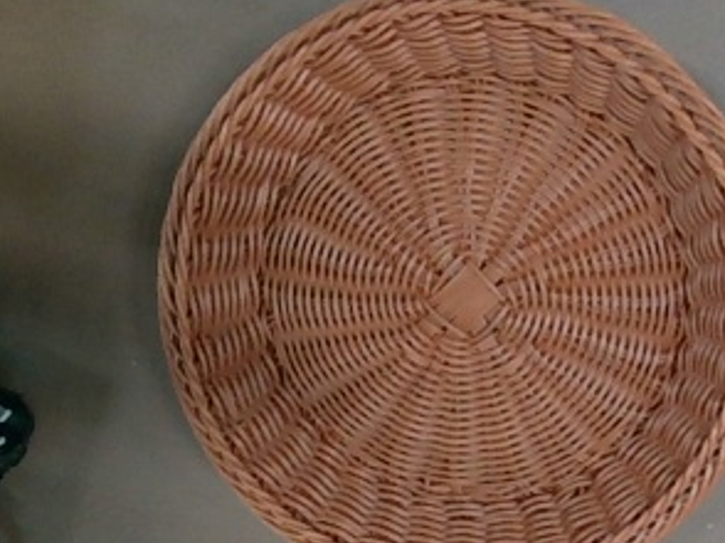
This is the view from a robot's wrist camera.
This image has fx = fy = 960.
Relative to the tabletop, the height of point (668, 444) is 3.5 centimeters.
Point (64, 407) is 0.0 centimeters above the tabletop.
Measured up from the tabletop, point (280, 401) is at 1.9 centimeters.
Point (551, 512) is 2.7 centimeters above the tabletop.
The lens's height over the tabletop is 49.9 centimeters.
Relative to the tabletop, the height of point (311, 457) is 2.4 centimeters.
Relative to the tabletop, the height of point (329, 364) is 1.5 centimeters.
